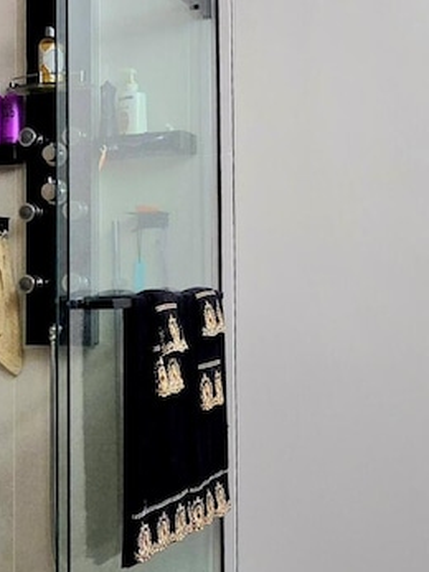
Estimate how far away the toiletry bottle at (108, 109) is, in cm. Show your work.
Edge pixels: (109, 80), (107, 147)
Real size ~ 15.6 cm
Size in the image = sqrt((109 - 107)**2 + (147 - 80)**2) = 67 px
Focal length ~ 840 px
Distance from the camera = focal length * real size / size in the image = 840 * 15.6 / 67 = 195.6 cm
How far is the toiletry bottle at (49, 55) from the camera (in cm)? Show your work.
Edge pixels: (48, 26), (47, 84)
Real size ~ 17.7 cm
Size in the image = sqrt((48 - 47)**2 + (84 - 26)**2) = 58 px
Distance from the camera = focal length * real size / size in the image = 840 * 17.7 / 58 = 256.3 cm
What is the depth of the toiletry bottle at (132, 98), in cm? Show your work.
Edge pixels: (130, 69), (132, 135)
Real size ~ 16.3 cm
Size in the image = sqrt((132 - 130)**2 + (135 - 69)**2) = 66 px
Distance from the camera = focal length * real size / size in the image = 840 * 16.3 / 66 = 207.5 cm
